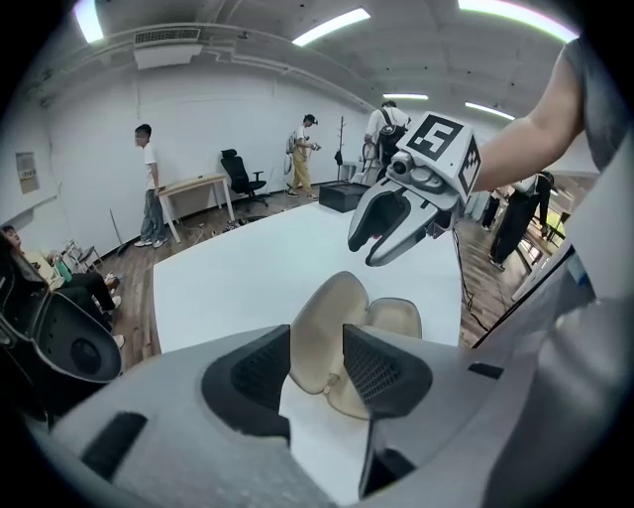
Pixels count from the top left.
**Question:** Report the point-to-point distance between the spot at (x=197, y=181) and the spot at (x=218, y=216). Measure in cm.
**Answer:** Around 91 cm.

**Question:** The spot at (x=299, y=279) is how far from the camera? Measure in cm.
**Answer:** The depth is 30 cm.

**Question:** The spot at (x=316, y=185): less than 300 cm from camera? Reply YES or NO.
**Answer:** NO

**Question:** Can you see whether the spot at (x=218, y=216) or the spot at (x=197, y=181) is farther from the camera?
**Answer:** The spot at (x=218, y=216) is further.

